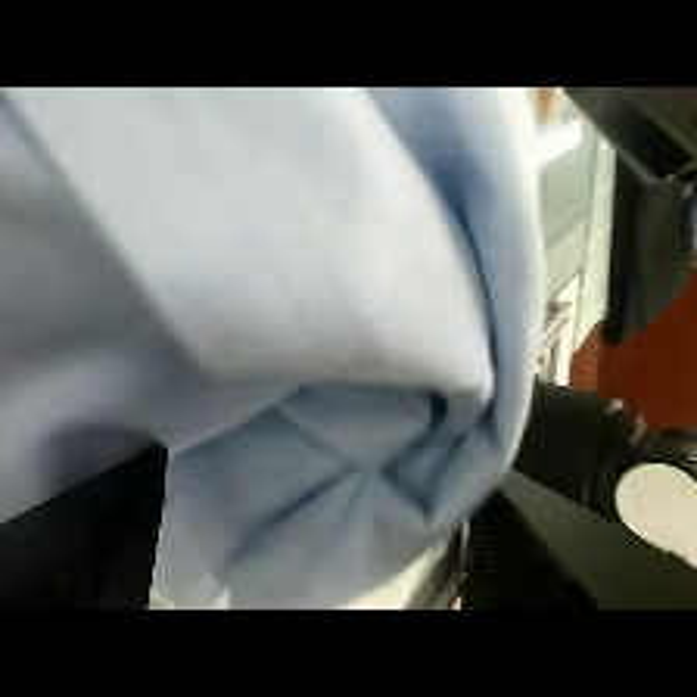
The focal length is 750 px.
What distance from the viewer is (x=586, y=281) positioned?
0.786m

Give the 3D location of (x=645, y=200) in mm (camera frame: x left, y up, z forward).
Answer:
(-354, 177, 825)

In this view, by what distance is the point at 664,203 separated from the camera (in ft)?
2.851

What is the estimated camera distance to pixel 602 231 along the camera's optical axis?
0.803 meters

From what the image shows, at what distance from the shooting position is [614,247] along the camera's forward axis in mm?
846

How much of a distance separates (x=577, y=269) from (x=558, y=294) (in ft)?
0.201

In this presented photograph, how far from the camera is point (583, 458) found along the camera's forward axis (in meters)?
0.487

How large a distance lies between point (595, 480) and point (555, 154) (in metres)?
0.271

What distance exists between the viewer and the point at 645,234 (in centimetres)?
85.0

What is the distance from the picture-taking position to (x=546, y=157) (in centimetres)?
58.1

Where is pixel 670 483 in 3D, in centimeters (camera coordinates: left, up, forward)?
(-20.9, -7.5, 45.3)

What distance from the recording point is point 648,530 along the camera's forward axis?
0.457m

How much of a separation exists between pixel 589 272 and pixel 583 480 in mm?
373

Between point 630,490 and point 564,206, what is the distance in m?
0.291

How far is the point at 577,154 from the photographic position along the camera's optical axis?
0.654 m

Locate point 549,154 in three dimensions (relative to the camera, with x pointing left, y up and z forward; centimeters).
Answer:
(-17.6, 16.2, 58.5)

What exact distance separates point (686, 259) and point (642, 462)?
596 mm

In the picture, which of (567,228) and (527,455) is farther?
(567,228)

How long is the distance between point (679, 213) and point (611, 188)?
175mm
